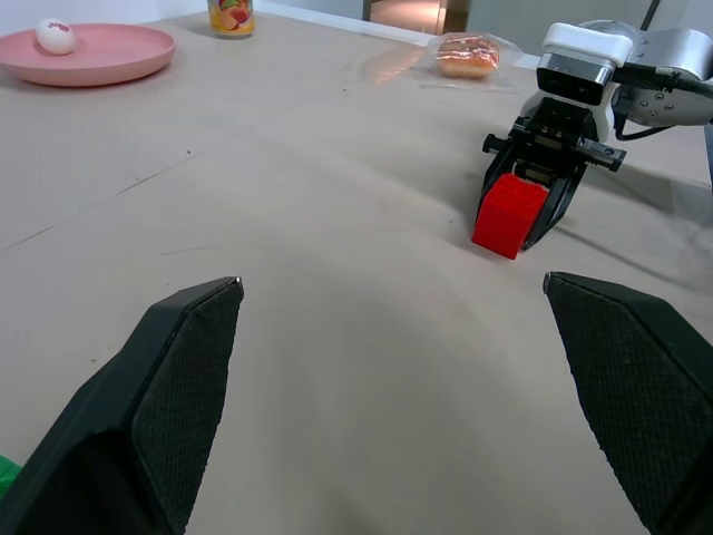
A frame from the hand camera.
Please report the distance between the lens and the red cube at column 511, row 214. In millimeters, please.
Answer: 258 millimeters.
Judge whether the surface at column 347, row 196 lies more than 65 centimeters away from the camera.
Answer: No.
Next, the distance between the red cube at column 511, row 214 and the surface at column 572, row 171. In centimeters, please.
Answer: 6.9 centimeters.
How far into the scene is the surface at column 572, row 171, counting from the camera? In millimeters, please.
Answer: 290 millimeters.
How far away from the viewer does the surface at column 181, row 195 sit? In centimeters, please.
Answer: 30.3 centimeters.
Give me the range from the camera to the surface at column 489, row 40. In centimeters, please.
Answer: 55.3 centimeters.
